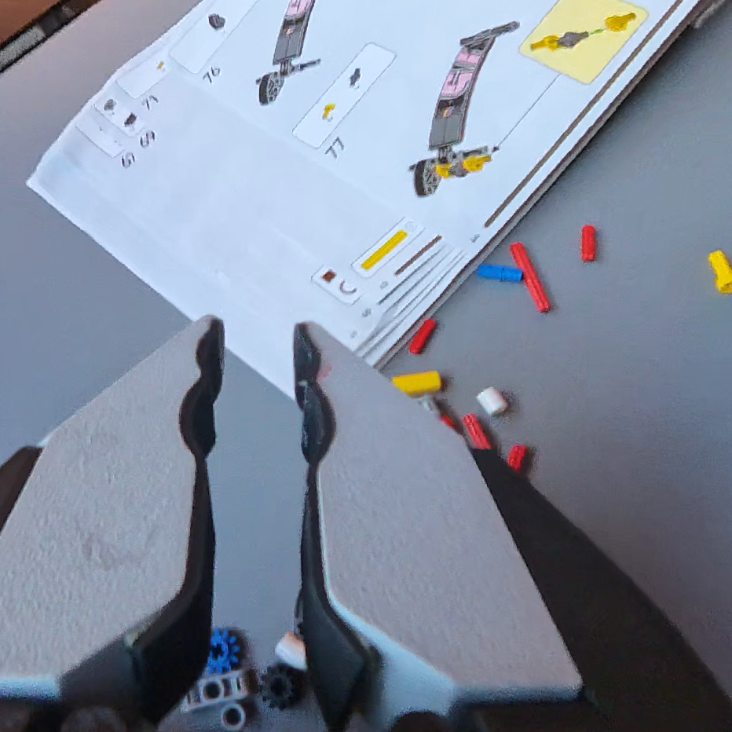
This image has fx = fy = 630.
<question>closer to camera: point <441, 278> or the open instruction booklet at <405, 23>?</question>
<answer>Point <441, 278></answer>
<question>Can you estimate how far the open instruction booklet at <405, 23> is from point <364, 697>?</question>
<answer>About 29.2 centimetres</answer>
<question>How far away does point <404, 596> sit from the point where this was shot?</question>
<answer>About 7.4 centimetres</answer>
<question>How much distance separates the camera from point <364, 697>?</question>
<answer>About 7.1 centimetres</answer>
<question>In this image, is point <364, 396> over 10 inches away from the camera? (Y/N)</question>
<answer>N</answer>
